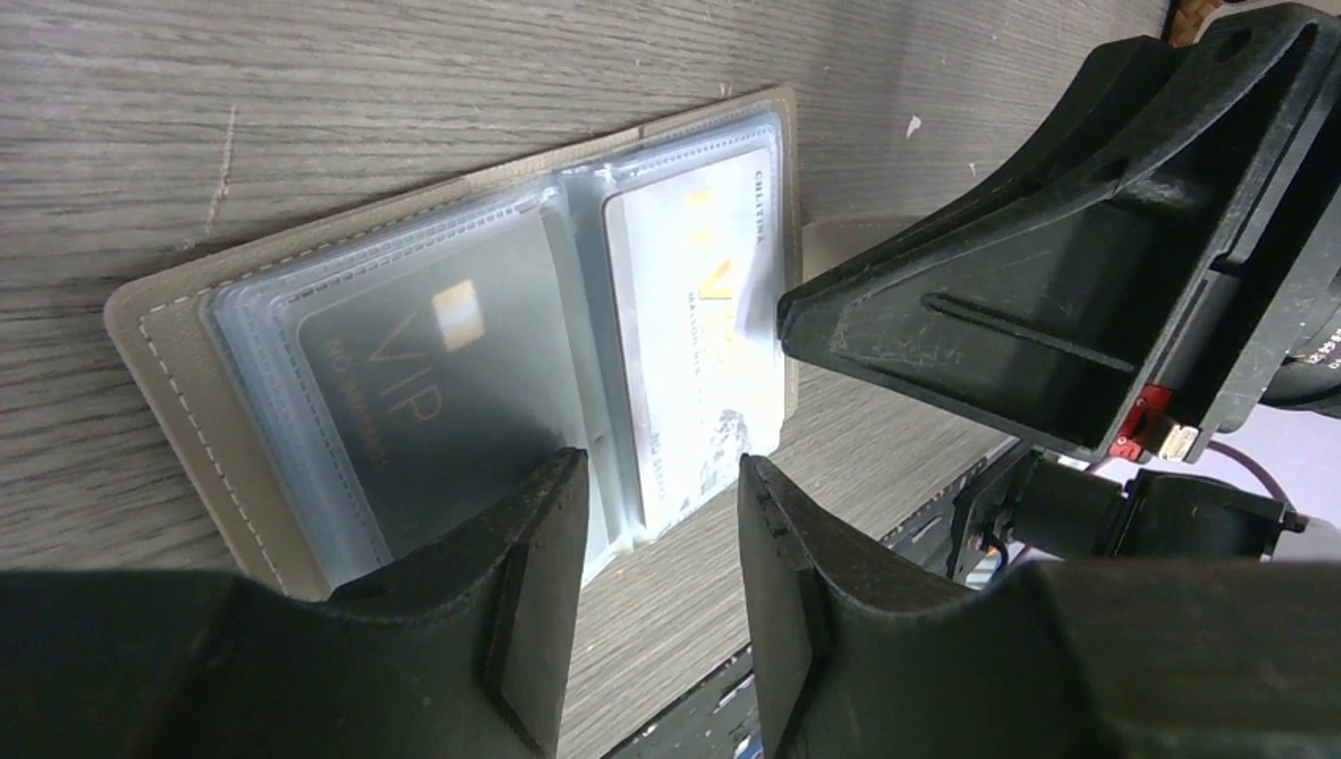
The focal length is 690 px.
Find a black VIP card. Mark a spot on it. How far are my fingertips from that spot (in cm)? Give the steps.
Where the fingertips would meet: at (658, 466), depth ≈ 14.9 cm
Black VIP card: at (440, 354), depth ≈ 12.6 cm
Forward = object depth - fingertip depth = 12.6 - 14.9 = -2.3 cm
Right of the fingertips ≈ -4.0 cm
Down from the fingertips ≈ -2.3 cm
Distance = √(forward² + right² + down²) = √((-2.3)² + (-4.0)² + (-2.3)²) = 5.2 cm
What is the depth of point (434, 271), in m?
0.120
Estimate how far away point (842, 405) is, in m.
0.265
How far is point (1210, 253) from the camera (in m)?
0.144
